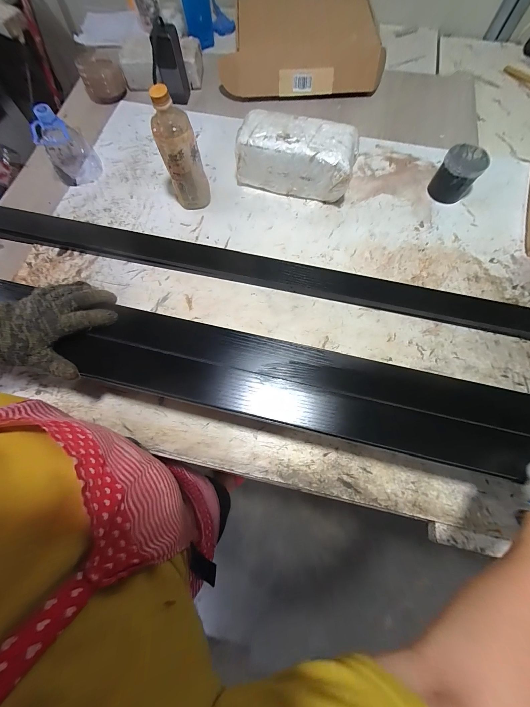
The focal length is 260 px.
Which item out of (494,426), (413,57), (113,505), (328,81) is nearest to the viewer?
(113,505)

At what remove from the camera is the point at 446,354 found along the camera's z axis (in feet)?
1.568

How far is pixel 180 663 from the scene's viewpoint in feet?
0.475

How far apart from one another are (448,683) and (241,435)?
31.6cm

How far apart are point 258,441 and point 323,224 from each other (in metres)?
0.478

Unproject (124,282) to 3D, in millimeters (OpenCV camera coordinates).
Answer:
(-291, -147, 537)

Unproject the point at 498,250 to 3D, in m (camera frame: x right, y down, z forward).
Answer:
(0.500, -0.221, 0.554)

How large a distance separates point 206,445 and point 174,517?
176 mm

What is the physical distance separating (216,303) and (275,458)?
309 millimetres

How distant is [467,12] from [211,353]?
49.73 inches

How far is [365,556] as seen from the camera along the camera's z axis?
1062mm

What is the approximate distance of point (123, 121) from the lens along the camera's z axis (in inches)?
27.96

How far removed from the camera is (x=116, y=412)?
1.468 feet

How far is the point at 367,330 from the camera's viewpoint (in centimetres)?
49.5

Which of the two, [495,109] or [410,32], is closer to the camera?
[495,109]

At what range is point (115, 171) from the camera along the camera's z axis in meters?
0.643

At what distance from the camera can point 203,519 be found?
459 mm

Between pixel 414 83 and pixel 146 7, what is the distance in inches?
34.11

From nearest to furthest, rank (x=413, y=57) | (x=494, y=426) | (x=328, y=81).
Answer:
(x=494, y=426) < (x=328, y=81) < (x=413, y=57)

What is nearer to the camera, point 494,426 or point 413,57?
point 494,426

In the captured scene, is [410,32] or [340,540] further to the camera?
[340,540]

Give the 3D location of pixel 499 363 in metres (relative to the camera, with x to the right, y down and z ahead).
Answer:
(0.428, 0.019, 0.472)

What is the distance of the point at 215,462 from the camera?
1.376 feet
